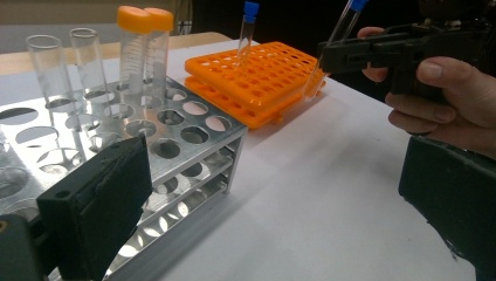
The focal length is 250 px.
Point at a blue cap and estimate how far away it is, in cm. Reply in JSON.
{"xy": [250, 14], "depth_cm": 29.1}
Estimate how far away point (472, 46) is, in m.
0.20
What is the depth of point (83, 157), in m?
0.13
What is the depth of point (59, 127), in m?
0.14
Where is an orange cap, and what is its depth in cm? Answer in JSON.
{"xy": [133, 16], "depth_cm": 16.0}
